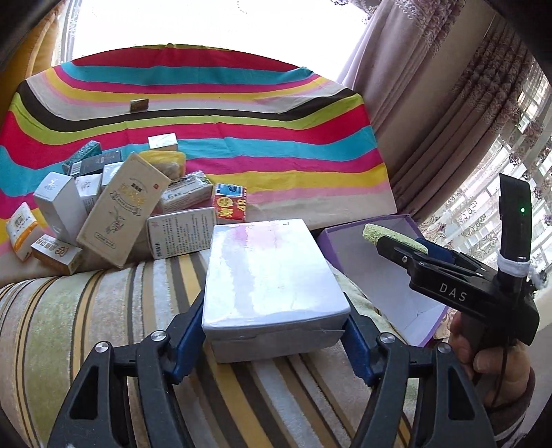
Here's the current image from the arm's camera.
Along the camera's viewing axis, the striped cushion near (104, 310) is 10.1 cm out.
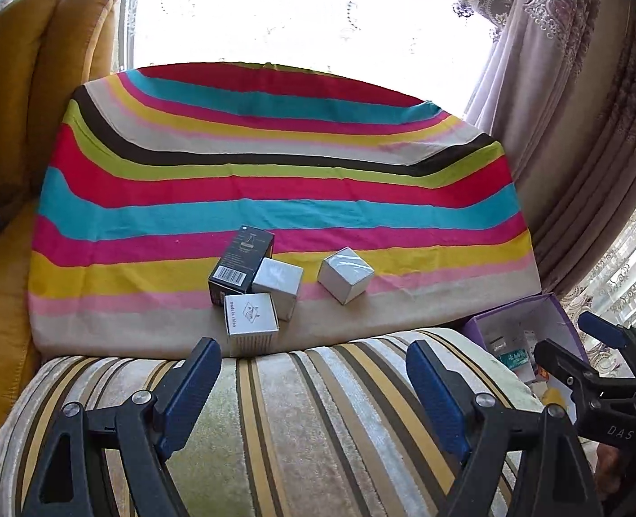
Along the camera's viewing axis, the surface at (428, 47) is 56.3 cm out.
